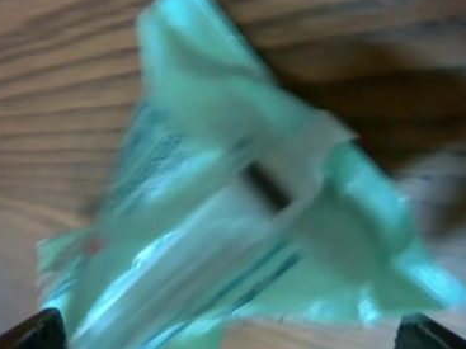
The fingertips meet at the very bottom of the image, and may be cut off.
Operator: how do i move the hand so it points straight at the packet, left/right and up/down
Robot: Right by 0 cm, up by 3 cm
